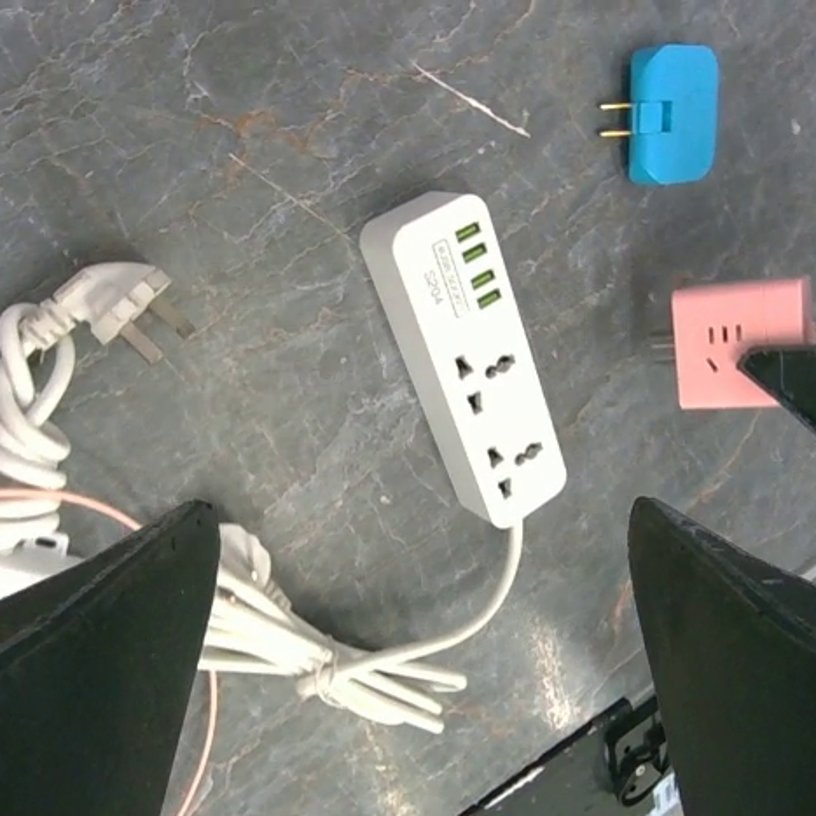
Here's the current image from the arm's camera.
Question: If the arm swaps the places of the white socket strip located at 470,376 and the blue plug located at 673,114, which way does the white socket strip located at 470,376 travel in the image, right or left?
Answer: Right.

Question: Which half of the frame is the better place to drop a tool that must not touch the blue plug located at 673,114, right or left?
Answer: Left.

